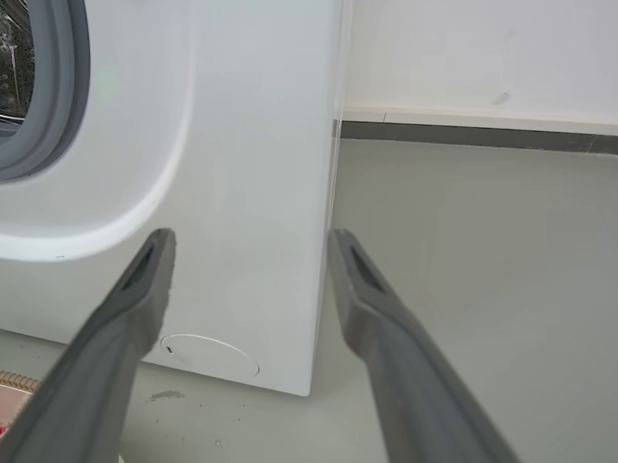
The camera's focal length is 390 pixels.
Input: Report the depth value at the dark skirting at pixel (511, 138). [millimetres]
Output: 840 millimeters
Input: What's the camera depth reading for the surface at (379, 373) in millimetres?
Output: 81 millimeters
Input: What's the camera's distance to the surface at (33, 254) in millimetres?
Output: 331 millimeters
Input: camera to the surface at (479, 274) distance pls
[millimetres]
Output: 638 millimeters
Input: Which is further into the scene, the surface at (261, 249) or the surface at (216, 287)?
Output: the surface at (216, 287)
